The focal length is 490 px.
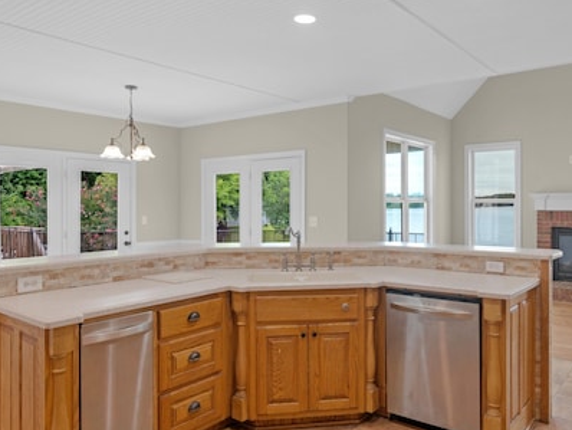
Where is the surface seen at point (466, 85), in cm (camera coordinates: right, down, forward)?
(275, -197, 747)

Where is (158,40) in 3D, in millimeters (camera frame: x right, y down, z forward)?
(-967, -1325, 3752)

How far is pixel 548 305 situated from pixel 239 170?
4523 millimetres

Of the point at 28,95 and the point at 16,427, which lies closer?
the point at 16,427

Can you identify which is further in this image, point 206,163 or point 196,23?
point 206,163

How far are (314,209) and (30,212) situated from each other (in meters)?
3.33

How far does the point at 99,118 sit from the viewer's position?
647cm

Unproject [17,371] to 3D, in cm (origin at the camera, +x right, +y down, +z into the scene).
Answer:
(-126, 73, 233)

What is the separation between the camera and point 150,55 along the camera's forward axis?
13.5 ft

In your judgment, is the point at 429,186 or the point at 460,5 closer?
the point at 460,5

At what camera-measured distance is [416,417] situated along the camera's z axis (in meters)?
2.99

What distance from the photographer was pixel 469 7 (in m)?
3.11

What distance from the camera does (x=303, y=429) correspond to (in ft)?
9.94

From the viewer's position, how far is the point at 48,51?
4.02 m

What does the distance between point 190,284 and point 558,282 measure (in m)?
6.20

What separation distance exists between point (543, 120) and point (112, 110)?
6.29 meters

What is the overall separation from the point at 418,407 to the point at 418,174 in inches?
196

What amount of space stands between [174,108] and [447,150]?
452 centimetres

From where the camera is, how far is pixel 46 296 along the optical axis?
258 cm

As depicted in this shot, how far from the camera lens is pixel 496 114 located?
7917mm

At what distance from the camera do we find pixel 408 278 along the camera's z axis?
3.14 meters

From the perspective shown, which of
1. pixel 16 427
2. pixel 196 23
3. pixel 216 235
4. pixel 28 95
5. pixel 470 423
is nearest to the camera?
pixel 16 427

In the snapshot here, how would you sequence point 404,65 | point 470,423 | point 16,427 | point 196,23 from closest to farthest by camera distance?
point 16,427 → point 470,423 → point 196,23 → point 404,65
